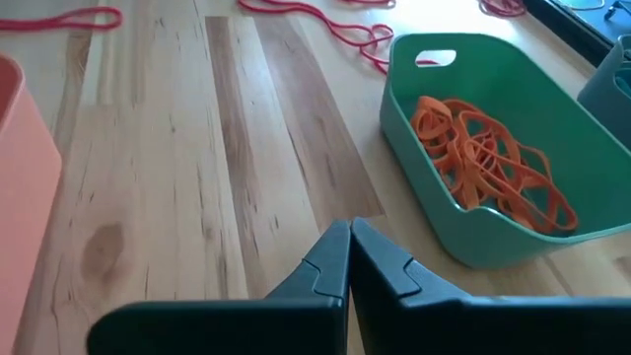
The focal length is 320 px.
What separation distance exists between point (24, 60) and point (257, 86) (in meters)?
0.163

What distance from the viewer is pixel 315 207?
0.627 ft

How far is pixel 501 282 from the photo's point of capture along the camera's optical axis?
0.595 ft

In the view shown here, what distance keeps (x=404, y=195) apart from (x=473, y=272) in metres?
0.059

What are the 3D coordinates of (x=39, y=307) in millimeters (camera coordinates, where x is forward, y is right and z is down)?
(139, -123, 57)

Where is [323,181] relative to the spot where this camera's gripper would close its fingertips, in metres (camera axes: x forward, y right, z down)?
(0.094, -0.009, -0.016)

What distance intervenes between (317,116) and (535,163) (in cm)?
15.2

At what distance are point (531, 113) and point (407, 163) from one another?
0.319 feet

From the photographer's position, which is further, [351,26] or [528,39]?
[528,39]

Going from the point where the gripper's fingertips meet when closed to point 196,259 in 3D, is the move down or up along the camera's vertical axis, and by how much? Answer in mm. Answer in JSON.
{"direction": "down", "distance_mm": 23}

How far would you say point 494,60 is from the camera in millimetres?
233

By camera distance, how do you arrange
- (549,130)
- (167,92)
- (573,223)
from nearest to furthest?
1. (573,223)
2. (549,130)
3. (167,92)

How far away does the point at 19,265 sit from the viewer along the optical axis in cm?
13.1

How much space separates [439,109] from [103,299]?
0.218m

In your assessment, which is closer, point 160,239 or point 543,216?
point 160,239

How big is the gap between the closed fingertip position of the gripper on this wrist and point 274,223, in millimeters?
81

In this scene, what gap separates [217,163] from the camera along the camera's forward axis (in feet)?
0.653

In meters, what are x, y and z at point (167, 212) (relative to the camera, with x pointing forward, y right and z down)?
(0.175, -0.085, 0.019)

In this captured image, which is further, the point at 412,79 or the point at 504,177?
the point at 412,79

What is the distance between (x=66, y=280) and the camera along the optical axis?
0.147m

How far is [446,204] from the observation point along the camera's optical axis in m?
0.166

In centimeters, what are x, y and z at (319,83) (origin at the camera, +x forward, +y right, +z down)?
(26.1, -0.1, -7.7)

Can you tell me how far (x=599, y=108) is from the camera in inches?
10.69

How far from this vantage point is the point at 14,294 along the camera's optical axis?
0.417ft

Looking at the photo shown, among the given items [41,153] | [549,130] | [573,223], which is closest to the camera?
[41,153]

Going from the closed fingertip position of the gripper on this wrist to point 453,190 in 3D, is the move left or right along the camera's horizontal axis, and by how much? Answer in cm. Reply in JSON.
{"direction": "right", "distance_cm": 7.3}

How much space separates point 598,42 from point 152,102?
1.480 feet
